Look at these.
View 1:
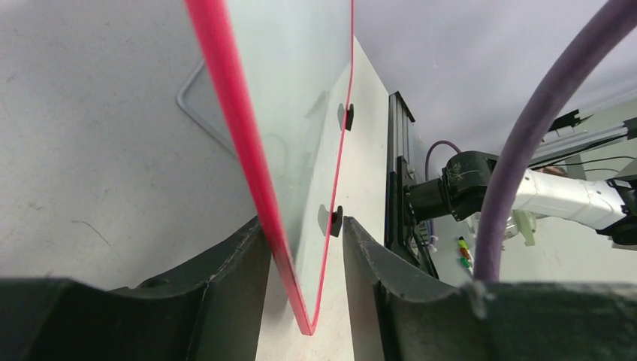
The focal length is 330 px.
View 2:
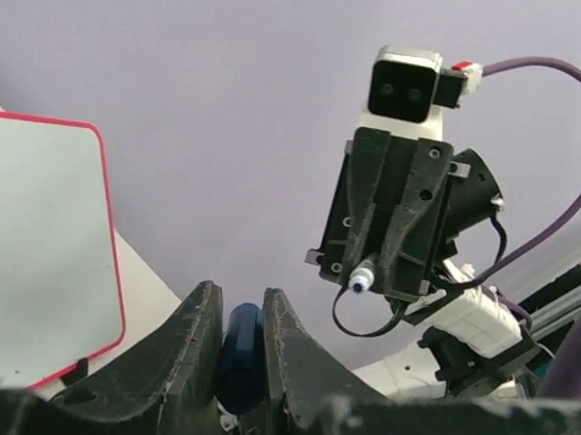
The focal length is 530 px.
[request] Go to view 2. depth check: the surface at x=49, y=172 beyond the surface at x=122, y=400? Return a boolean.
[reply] True
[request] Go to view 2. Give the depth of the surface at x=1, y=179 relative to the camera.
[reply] The depth is 50 centimeters.
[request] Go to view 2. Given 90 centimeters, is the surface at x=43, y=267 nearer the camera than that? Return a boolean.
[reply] True
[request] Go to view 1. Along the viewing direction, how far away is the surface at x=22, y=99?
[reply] Around 15 centimeters.
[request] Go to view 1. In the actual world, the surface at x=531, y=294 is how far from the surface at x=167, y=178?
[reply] Roughly 20 centimeters in a straight line.
